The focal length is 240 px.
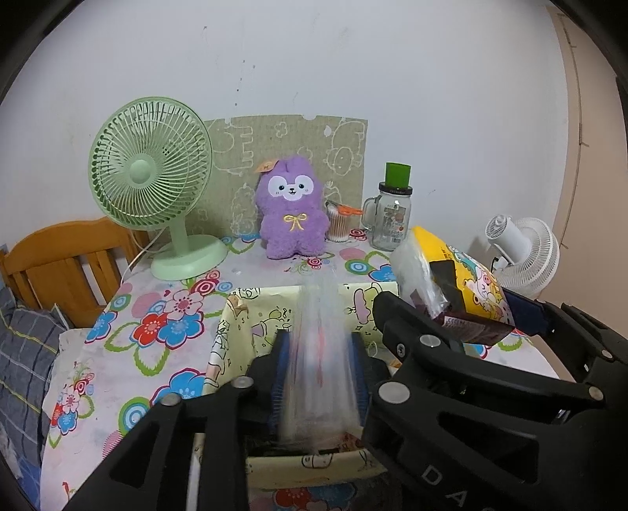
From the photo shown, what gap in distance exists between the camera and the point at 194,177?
30.8 cm

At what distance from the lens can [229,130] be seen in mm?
435

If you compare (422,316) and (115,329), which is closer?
(422,316)

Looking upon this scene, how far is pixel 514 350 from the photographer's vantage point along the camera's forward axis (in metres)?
0.253

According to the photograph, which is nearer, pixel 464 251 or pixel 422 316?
pixel 422 316

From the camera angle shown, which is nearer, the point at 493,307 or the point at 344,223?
the point at 493,307

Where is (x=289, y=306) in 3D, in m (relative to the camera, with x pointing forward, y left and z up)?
(0.216, 0.024, -0.028)

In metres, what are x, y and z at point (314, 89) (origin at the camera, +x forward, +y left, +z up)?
(0.419, 0.003, 0.409)

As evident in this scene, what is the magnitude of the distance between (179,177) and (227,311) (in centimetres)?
23.6

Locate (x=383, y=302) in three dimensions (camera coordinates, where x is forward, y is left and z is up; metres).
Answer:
(0.106, -0.030, -0.012)

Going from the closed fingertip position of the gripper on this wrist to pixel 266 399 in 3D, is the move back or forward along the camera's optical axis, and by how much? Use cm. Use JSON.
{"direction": "back", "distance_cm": 5.6}

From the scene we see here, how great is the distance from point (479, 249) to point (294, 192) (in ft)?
2.365

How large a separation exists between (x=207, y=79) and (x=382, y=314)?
0.572 meters

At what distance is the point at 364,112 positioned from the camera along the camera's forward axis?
0.465 m

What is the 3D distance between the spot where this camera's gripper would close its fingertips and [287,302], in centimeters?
8.8

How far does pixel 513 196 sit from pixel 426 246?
3.081 feet

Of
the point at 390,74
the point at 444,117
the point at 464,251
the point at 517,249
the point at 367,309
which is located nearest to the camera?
the point at 367,309

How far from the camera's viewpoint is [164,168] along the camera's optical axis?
267mm

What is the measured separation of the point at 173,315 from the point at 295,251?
25.5cm

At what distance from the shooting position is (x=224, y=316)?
179mm

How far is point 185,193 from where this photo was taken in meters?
0.314

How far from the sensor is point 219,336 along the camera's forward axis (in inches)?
6.35

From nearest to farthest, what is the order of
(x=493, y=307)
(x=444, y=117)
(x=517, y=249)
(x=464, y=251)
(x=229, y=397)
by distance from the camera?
(x=229, y=397), (x=493, y=307), (x=444, y=117), (x=517, y=249), (x=464, y=251)

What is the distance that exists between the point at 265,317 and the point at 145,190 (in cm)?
26.0

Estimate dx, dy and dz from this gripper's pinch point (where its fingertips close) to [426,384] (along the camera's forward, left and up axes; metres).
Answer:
(-0.068, -0.034, 0.001)

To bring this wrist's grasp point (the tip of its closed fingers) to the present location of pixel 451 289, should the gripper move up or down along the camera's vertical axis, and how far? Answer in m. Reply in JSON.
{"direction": "up", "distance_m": 0.029}

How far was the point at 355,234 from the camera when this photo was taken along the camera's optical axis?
58.0 centimetres
